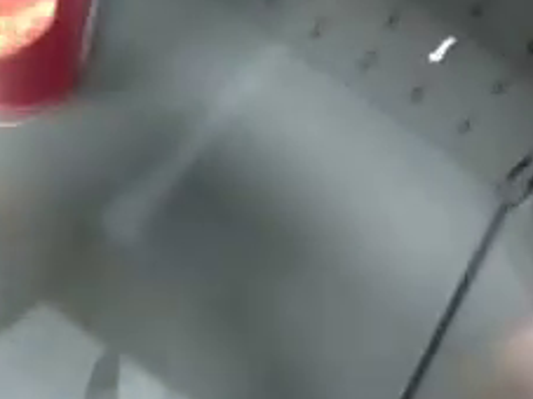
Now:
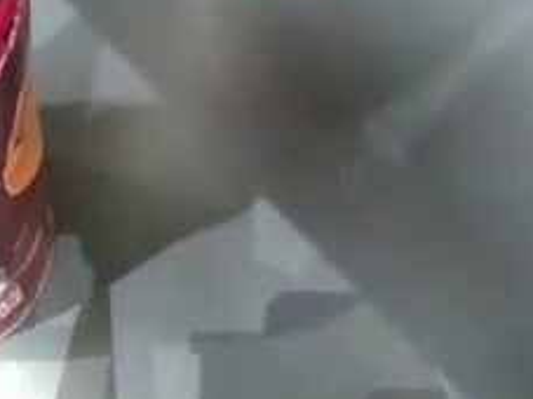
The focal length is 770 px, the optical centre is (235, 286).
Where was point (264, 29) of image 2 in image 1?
[11, 157]
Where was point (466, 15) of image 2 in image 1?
[182, 117]
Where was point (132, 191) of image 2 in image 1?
out of view
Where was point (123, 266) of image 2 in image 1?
out of view
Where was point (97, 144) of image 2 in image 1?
out of view
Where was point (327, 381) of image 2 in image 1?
out of view
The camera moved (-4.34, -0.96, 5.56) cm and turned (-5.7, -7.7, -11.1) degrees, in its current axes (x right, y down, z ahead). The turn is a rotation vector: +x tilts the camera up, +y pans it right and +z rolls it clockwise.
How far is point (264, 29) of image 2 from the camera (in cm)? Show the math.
Same point in image 1: (11, 157)
Lens distortion: small
With the camera's turn undone = (11, 157) rotated by (5.7, 7.7, 11.1) degrees = (151, 51)
Parallax in x = 151 - 264 = -113 px
Pixels from centre = 151 - 235 = -84 px
Depth = (focal length * move right - pixels from centre * move ahead) / parallax = (770 * (-4.34) - (-84) * 5.56) / (-113) = (-3341.8 - (-467.04)) / (-113) = -2874.76 / (-113) = 25.4 cm
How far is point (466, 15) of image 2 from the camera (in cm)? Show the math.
Same point in image 1: (182, 117)
Lens distortion: small
With the camera's turn undone = (182, 117) rotated by (5.7, 7.7, 11.1) degrees = (327, 37)
Parallax in x = 327 - 466 = -139 px
Pixels from centre = 327 - 235 = 92 px
Depth = (focal length * move right - pixels from centre * move ahead) / parallax = (770 * (-4.34) - 92 * 5.56) / (-139) = (-3341.8 - 511.52) / (-139) = -3853.32 / (-139) = 27.7 cm
